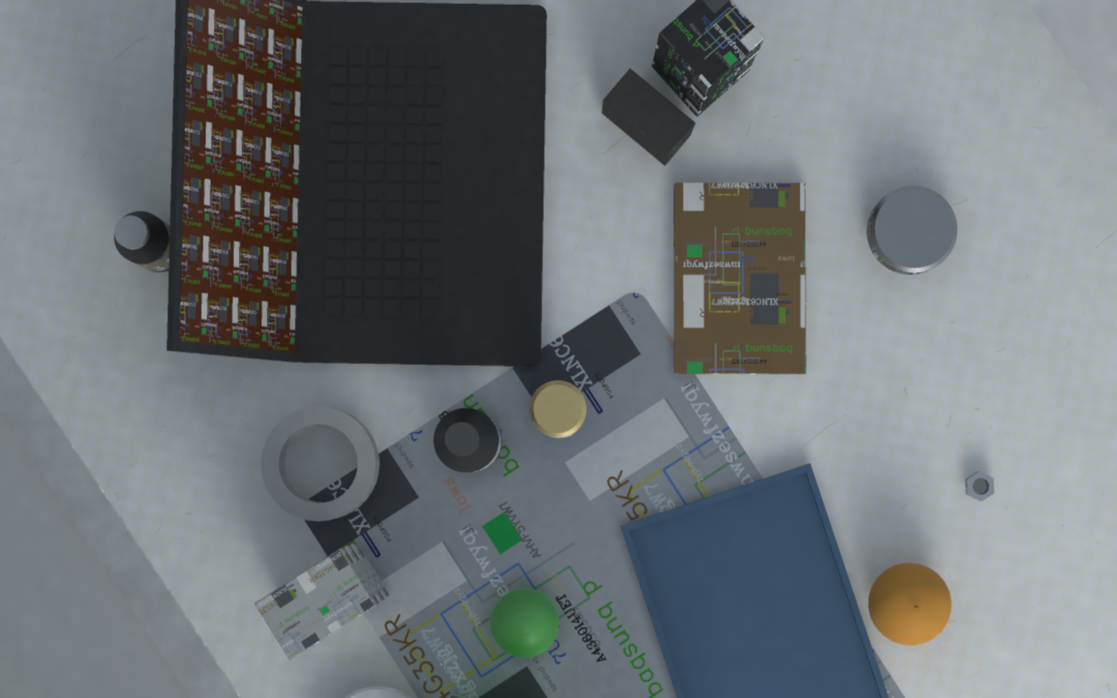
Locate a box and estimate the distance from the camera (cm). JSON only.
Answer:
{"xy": [322, 599], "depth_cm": 208.5}

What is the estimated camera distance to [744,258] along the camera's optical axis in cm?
226.4

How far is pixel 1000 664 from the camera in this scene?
2256 mm

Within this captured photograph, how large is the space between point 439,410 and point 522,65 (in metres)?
0.350

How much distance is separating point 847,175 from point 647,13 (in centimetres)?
25.6

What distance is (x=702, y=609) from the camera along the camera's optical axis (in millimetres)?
2255

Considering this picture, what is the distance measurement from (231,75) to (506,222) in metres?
0.308

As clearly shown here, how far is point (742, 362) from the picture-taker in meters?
2.259

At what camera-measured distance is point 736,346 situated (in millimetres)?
2259

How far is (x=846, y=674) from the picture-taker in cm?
225.2

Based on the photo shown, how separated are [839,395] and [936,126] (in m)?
0.284

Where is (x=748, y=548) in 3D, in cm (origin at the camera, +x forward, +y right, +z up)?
(225.8, 18.6, -19.5)

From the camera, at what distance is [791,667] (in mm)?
2253

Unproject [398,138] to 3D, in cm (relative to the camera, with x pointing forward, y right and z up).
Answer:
(226.8, -15.7, 20.7)

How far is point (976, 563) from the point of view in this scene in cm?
226.1
